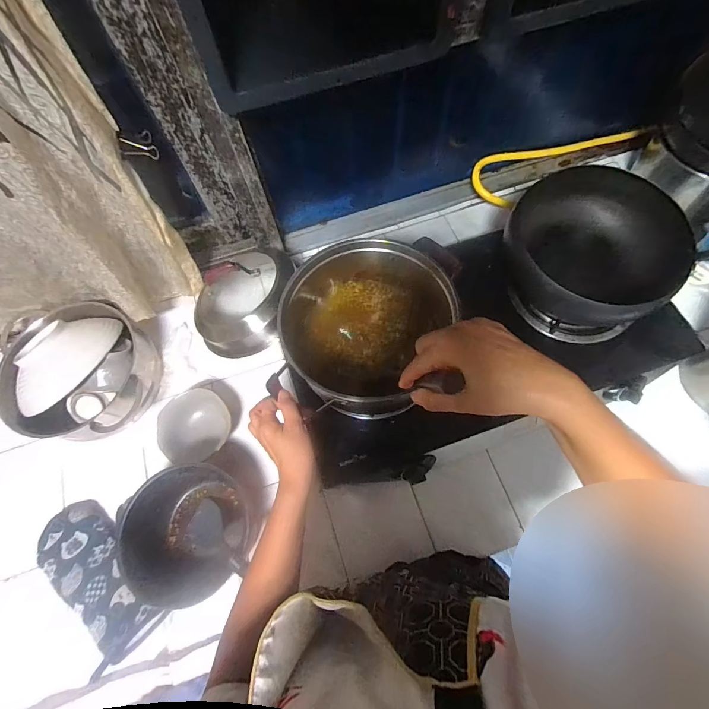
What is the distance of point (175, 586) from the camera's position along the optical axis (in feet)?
1.923

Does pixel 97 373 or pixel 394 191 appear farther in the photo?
pixel 394 191

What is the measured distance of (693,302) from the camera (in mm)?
719

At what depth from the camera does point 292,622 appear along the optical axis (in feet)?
1.063

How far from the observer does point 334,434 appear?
64.6cm

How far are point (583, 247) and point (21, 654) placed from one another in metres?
1.201

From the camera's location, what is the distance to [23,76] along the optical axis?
1.268 feet

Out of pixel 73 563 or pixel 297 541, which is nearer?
pixel 297 541

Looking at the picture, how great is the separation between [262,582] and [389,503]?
276mm

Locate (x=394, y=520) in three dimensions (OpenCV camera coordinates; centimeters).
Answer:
(6.8, 28.2, 62.6)

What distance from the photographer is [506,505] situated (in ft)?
2.056

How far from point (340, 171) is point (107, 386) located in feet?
1.995

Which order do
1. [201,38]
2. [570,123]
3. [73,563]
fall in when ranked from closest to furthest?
1. [201,38]
2. [73,563]
3. [570,123]

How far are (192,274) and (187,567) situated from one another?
20.63 inches

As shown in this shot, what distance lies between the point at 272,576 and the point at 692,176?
3.385 ft

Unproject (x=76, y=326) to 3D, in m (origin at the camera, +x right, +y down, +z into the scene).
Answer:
(-0.495, -0.049, 0.656)

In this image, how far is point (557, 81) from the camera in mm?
765

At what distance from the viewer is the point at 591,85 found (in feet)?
2.508

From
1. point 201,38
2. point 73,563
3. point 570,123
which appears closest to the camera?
point 201,38

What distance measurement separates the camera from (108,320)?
2.197ft

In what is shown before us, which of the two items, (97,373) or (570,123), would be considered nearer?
(97,373)

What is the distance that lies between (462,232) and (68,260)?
761 millimetres

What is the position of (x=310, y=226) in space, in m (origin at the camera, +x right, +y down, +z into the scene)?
(-0.099, -0.287, 0.826)
